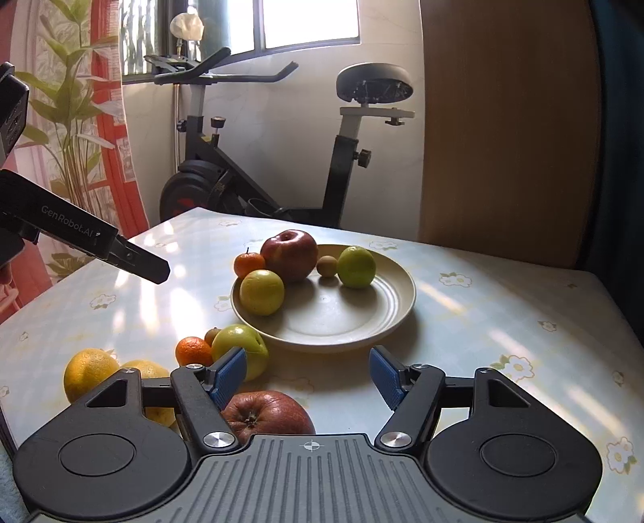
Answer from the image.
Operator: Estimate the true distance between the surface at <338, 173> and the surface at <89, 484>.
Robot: 0.863 meters
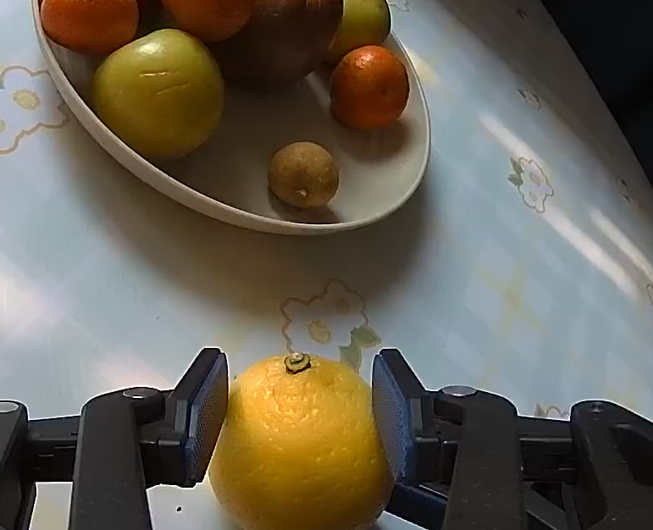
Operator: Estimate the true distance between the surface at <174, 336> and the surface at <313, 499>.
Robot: 0.088 meters
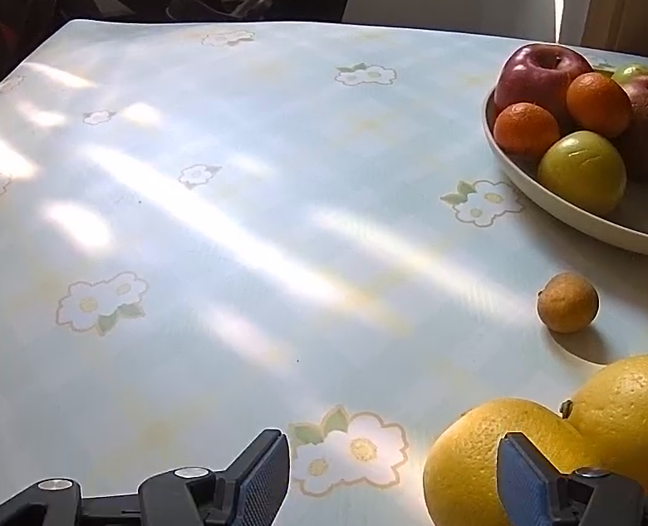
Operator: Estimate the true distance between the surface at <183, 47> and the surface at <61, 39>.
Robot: 0.142 meters
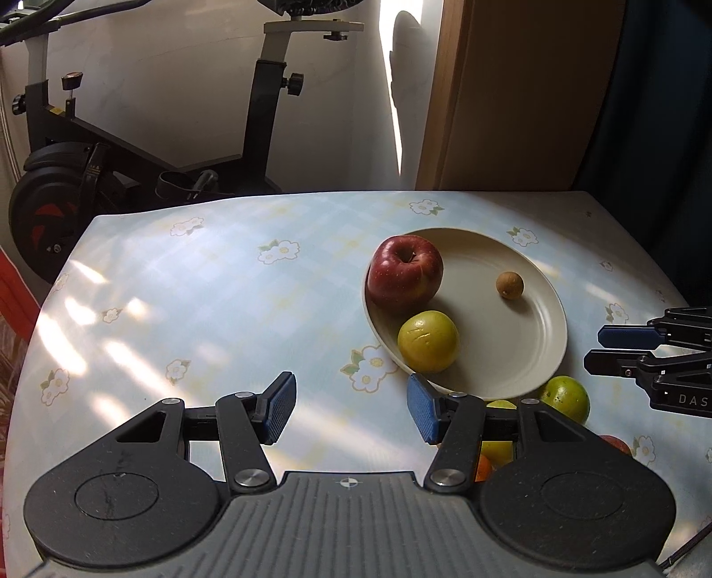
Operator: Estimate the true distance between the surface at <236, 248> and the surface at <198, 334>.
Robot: 0.114 meters
